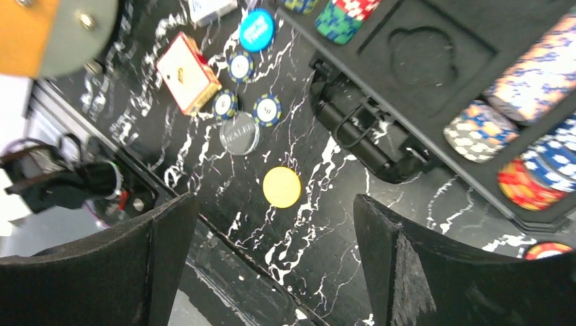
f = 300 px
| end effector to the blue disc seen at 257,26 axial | 0.285 m |
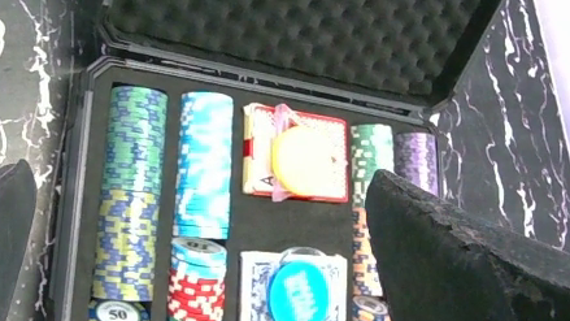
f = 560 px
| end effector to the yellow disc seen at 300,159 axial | 0.149 m |
